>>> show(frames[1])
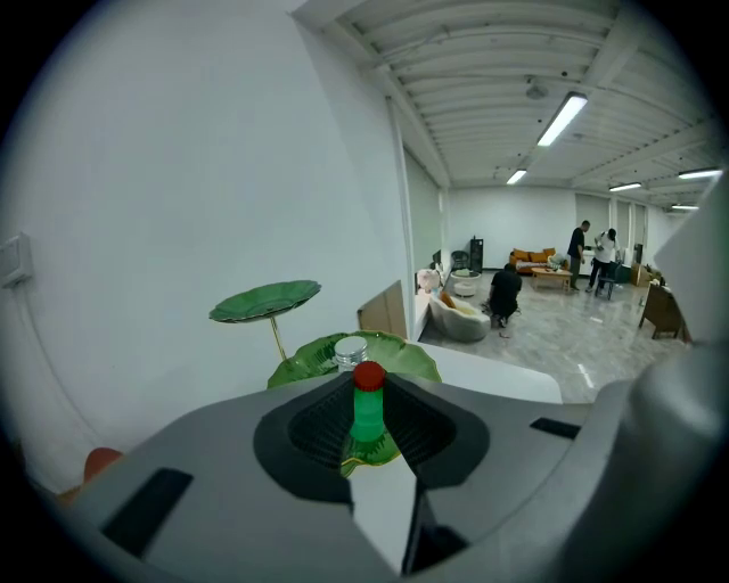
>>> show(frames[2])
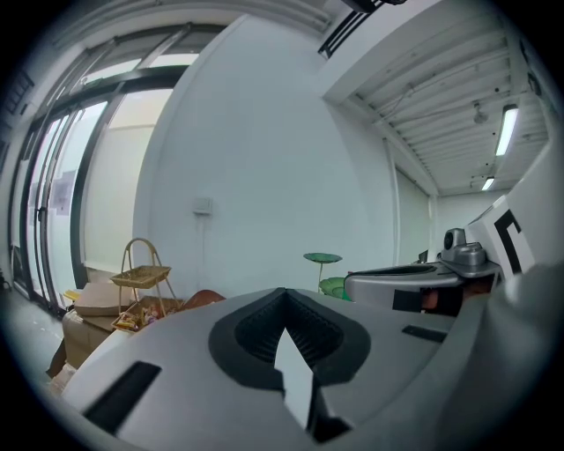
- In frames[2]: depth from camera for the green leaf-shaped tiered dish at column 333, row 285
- Roughly 49.3 cm
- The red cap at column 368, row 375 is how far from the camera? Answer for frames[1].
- Roughly 10.3 cm
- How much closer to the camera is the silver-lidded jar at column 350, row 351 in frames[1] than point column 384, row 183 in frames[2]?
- 118.3 cm
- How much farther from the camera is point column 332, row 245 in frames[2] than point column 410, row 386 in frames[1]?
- 85.3 cm
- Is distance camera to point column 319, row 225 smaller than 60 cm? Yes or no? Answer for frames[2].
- No
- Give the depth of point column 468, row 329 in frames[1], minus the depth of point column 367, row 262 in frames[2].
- 79.3 cm
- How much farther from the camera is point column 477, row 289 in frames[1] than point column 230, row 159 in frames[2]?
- 292.8 cm
